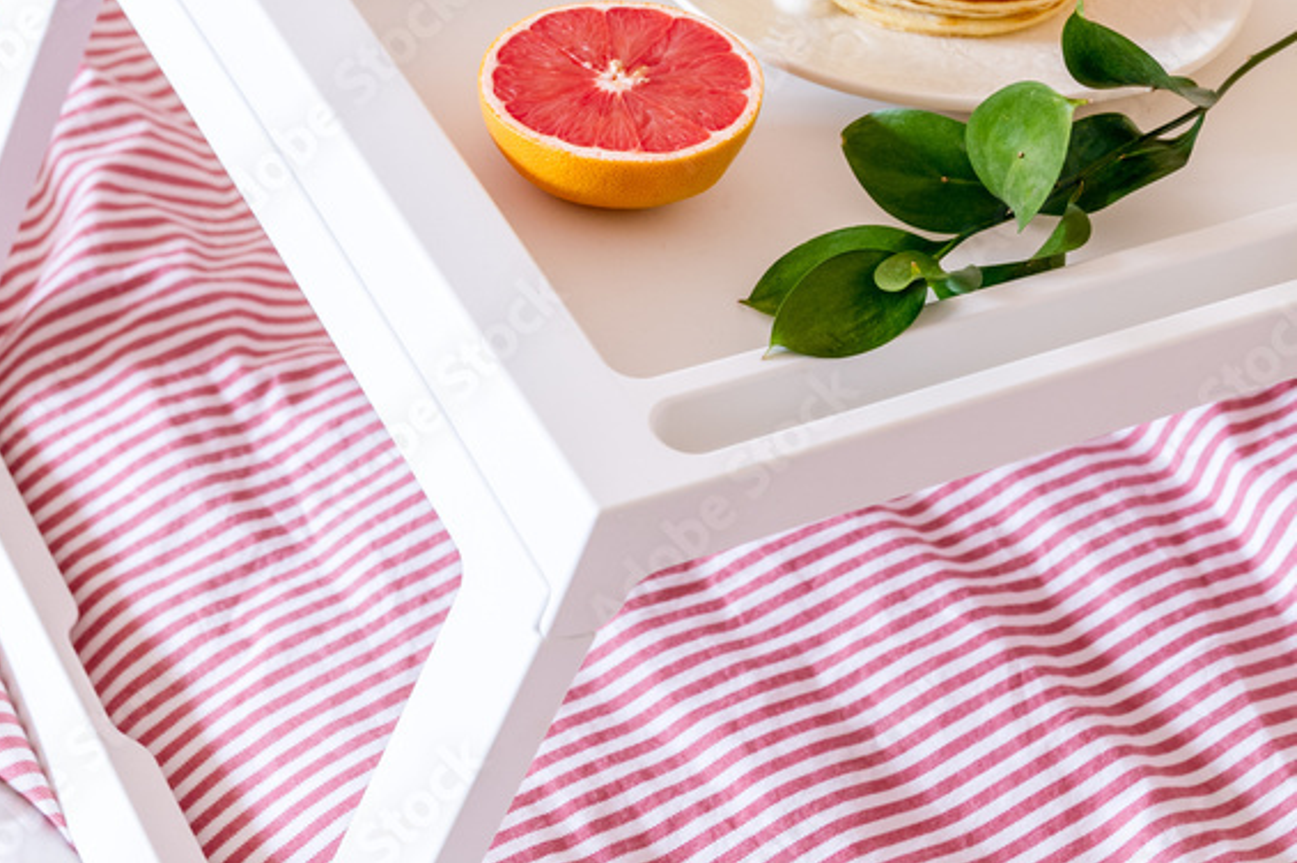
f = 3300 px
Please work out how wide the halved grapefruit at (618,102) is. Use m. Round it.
Side to side, the width of the halved grapefruit at (618,102) is about 0.09 m.
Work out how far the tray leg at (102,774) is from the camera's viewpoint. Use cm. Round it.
The distance from the camera to the tray leg at (102,774) is 109 cm.
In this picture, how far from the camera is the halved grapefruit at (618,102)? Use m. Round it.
The halved grapefruit at (618,102) appears at a camera distance of 1.00 m.
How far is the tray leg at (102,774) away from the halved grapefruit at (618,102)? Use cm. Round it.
The 3D distance between the tray leg at (102,774) and the halved grapefruit at (618,102) comes to 29 cm.
